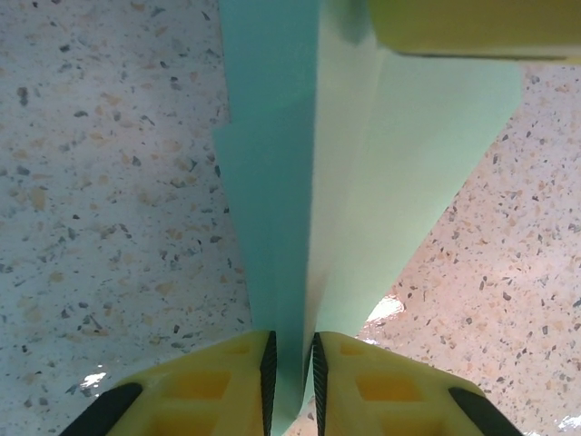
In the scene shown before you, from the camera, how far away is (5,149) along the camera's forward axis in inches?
3.31

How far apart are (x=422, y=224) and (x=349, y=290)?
0.03 m

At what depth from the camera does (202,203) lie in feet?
0.32

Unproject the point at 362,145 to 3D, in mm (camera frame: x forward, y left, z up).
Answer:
(107, -22, 22)

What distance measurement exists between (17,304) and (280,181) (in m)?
0.07

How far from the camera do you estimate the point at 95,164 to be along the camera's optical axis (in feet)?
0.29

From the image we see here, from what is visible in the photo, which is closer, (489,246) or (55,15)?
(55,15)

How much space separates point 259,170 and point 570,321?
130 millimetres

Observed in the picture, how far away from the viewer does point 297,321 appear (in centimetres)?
10.0

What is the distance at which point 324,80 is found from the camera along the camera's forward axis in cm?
10.0

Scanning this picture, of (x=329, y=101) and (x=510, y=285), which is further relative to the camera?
(x=510, y=285)

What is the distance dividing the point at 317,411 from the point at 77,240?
0.257 ft

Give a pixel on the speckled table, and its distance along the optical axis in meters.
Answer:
[109,200], 0.090 meters

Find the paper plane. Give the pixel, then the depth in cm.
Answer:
(381, 173), 10.9 cm

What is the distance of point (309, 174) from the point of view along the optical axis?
10.2cm

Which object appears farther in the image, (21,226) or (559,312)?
(559,312)

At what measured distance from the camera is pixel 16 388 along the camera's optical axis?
0.09 m

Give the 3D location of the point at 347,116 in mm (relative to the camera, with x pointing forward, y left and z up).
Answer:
(104, -17, 30)

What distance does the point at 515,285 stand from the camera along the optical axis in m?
0.12
